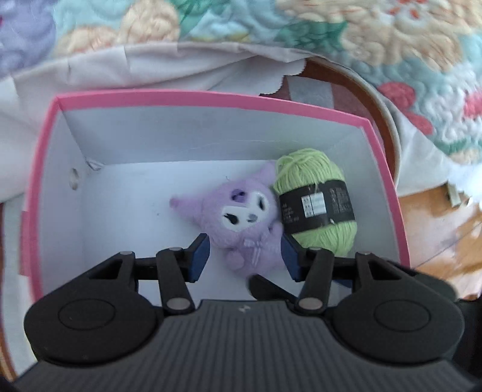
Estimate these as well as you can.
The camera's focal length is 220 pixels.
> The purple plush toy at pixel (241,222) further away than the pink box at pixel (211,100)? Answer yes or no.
yes
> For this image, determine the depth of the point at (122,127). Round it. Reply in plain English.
In this image, the depth of the point at (122,127) is roughly 15 cm.
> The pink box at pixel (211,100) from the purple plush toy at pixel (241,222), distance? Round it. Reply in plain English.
distance from the pink box at pixel (211,100) to the purple plush toy at pixel (241,222) is roughly 10 cm
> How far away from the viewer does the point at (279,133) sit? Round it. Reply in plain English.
The point at (279,133) sits 21 cm from the camera.
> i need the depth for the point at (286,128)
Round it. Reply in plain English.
The point at (286,128) sits 20 cm from the camera.
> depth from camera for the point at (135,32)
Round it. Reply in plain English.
The camera sees the point at (135,32) at a depth of 13 cm.
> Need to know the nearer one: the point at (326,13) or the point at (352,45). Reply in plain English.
Comparing how far the point at (326,13) and the point at (352,45) are from the camera, the nearer is the point at (326,13).
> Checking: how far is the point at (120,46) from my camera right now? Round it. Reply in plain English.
In this image, the depth of the point at (120,46) is roughly 14 cm.
